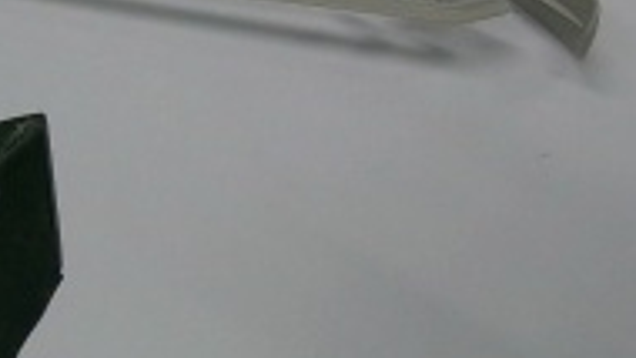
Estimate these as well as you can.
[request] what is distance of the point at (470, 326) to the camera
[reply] 22.4 cm
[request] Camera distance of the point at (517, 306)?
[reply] 22.7 cm
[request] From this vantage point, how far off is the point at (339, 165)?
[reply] 26.2 cm
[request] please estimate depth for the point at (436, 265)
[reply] 23.6 cm
